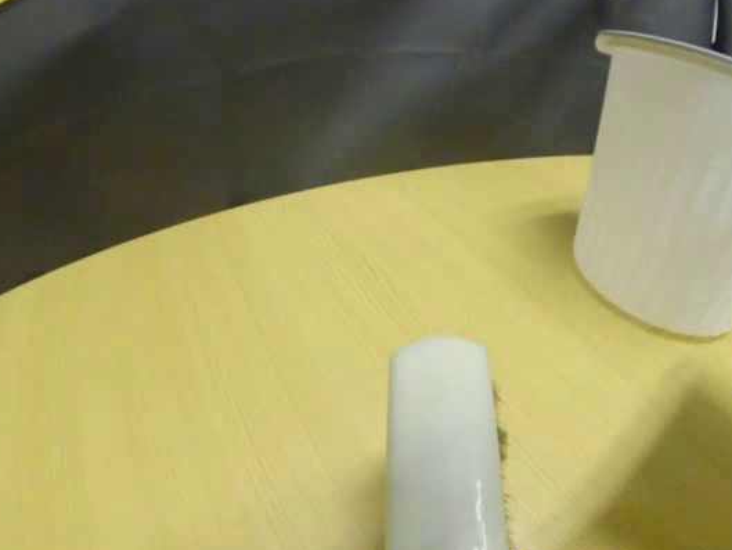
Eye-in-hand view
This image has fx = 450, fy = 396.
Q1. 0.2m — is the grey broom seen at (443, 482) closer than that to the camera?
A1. Yes

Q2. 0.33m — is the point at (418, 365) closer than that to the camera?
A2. Yes

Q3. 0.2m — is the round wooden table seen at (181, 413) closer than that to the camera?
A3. No

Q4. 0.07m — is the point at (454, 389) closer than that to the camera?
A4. No

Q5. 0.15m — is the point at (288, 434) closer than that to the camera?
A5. No

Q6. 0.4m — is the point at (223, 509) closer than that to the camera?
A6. Yes

